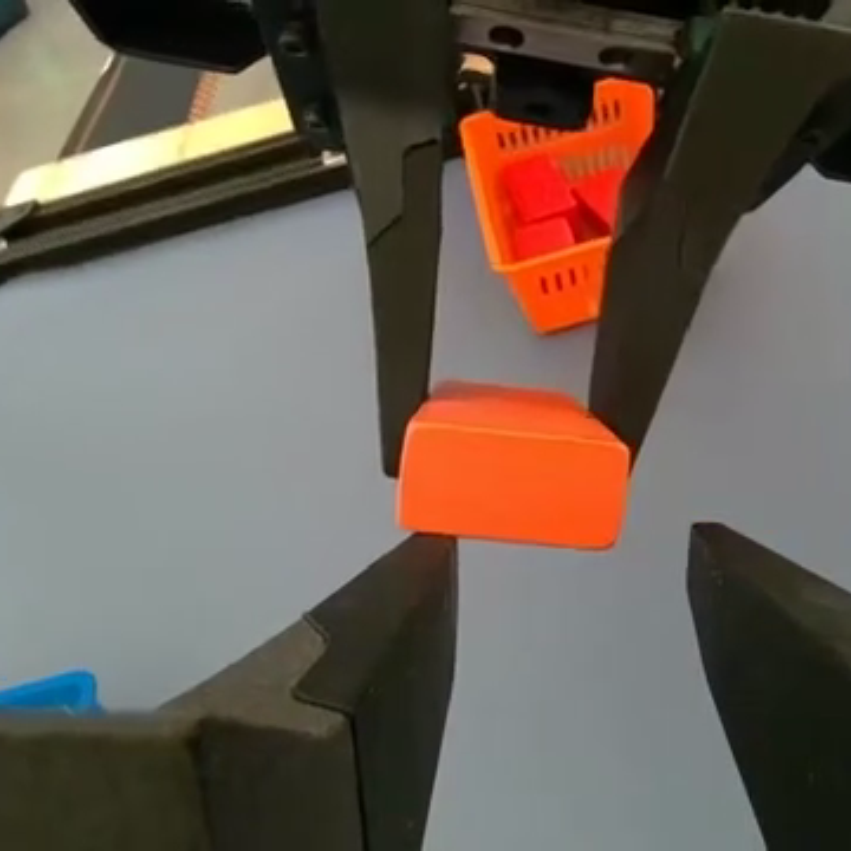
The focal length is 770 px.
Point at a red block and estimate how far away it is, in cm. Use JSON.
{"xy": [533, 178], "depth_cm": 44.7}
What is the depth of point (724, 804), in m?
0.24
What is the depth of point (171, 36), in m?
0.14
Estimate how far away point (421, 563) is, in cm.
9.0
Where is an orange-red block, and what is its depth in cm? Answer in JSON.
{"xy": [516, 464], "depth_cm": 10.6}
